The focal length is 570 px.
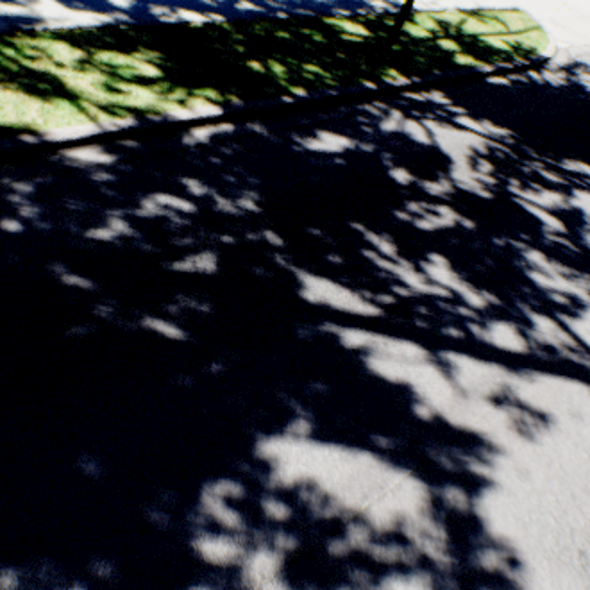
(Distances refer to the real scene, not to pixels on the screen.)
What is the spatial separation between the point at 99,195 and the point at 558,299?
201 inches

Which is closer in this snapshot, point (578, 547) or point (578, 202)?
point (578, 547)

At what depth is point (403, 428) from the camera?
4.83m

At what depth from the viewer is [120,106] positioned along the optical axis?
622cm

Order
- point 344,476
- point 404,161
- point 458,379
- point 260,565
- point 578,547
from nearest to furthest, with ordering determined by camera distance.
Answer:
point 260,565 → point 344,476 → point 578,547 → point 458,379 → point 404,161

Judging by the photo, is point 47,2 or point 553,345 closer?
point 553,345

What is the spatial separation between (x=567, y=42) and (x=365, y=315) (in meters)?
11.7

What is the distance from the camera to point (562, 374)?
19.7 feet

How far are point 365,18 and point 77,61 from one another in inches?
238

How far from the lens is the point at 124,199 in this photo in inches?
213

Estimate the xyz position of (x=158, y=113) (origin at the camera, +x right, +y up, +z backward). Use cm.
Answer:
(-160, 210, -638)

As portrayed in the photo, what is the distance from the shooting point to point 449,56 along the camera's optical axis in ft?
35.1

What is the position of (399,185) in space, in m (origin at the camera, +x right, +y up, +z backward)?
(1.24, 1.38, -7.36)

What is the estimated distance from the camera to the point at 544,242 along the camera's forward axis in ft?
24.9

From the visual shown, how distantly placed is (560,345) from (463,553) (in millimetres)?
2824

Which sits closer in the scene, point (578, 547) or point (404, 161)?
point (578, 547)

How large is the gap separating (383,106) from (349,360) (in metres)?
5.01

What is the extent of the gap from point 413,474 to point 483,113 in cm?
705

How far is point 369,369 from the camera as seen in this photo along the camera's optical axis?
5.12 meters

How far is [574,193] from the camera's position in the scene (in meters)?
8.81

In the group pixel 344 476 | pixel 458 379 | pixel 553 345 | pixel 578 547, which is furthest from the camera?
pixel 553 345

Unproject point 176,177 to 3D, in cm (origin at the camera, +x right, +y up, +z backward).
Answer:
(-129, 125, -592)

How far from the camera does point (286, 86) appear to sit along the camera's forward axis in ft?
25.8
